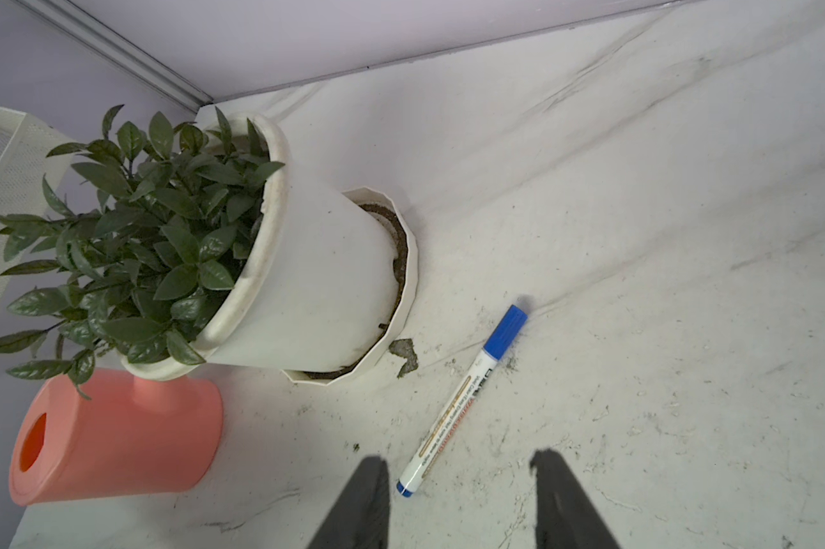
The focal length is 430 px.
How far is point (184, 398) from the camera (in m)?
0.38
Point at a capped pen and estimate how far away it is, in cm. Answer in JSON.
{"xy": [463, 398], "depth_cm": 28.1}
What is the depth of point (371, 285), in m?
0.32
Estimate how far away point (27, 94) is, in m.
0.56
